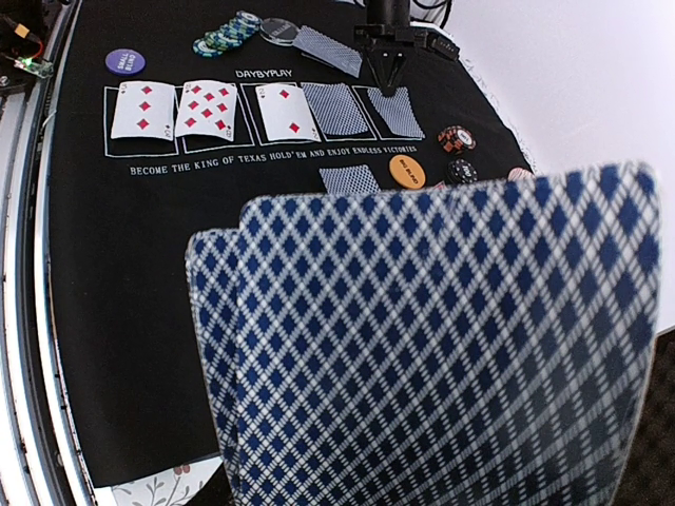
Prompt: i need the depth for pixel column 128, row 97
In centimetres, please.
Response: About 29.3 centimetres from the camera.

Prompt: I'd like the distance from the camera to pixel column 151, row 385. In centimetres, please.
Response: That's 21.3 centimetres.

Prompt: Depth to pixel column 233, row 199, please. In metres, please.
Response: Estimated at 0.307 metres.

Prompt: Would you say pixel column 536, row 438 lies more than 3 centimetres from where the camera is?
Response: yes

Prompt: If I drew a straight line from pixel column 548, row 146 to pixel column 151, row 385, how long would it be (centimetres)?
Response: Approximately 67.8 centimetres.

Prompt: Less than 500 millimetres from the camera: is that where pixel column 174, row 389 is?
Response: yes

